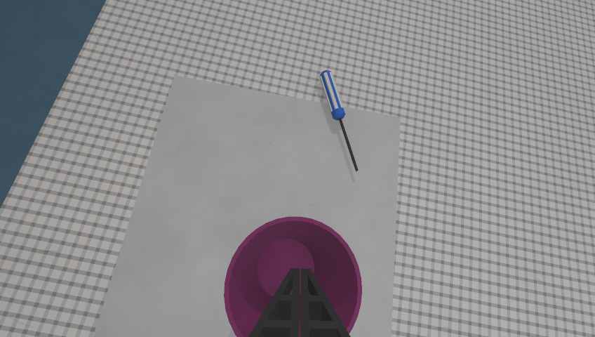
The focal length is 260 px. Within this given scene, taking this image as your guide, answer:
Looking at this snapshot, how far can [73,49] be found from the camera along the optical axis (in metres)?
1.027

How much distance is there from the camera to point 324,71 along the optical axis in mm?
308

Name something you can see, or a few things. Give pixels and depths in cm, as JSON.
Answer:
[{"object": "screwdriver", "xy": [335, 104], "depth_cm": 29.7}, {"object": "cup", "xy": [282, 255], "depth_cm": 26.2}]

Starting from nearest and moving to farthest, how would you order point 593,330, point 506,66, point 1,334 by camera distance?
1. point 1,334
2. point 593,330
3. point 506,66

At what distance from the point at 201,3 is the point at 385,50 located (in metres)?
0.251

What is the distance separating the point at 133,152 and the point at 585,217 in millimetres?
539

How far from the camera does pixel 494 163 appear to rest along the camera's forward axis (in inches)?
12.60

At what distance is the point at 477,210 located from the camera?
11.88 inches

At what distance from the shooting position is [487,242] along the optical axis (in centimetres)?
29.3

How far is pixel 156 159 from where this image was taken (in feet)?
0.906

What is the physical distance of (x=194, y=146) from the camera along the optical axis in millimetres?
284

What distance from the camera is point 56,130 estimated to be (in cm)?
27.3

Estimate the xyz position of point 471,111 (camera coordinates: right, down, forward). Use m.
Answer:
(0.228, -0.074, 0.335)

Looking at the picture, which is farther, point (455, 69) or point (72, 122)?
point (455, 69)

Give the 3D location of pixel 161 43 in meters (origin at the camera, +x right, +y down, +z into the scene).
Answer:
(-0.166, -0.152, 0.312)

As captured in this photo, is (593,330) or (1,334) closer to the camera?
(1,334)

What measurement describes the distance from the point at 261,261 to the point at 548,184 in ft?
1.195

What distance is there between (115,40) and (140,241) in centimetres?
24.1
